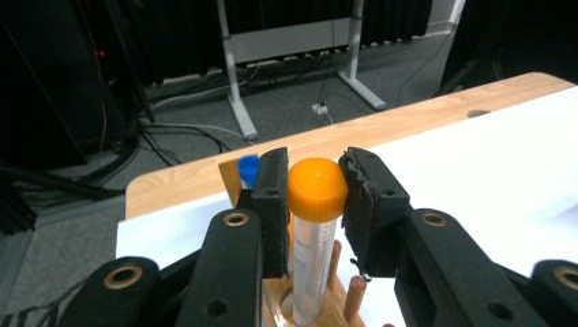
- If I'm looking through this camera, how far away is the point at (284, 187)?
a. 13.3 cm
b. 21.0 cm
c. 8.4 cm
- c.
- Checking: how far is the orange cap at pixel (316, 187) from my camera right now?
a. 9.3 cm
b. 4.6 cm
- a.
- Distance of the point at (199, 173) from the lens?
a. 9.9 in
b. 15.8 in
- b.
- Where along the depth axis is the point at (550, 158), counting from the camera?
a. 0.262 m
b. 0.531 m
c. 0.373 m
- c.
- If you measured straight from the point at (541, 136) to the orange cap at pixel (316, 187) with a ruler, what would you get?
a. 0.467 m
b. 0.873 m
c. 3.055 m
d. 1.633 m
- a.
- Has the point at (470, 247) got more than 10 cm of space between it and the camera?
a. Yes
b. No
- b.
